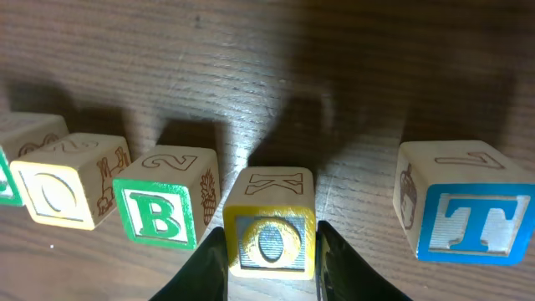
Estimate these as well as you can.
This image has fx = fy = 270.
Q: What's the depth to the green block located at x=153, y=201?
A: Looking through the camera, the green block located at x=153, y=201 is about 98 mm away.
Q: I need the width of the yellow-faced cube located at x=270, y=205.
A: Width-wise, the yellow-faced cube located at x=270, y=205 comes in at 30 mm.
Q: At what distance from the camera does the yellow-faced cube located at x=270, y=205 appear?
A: The photo places the yellow-faced cube located at x=270, y=205 at a depth of 88 mm.
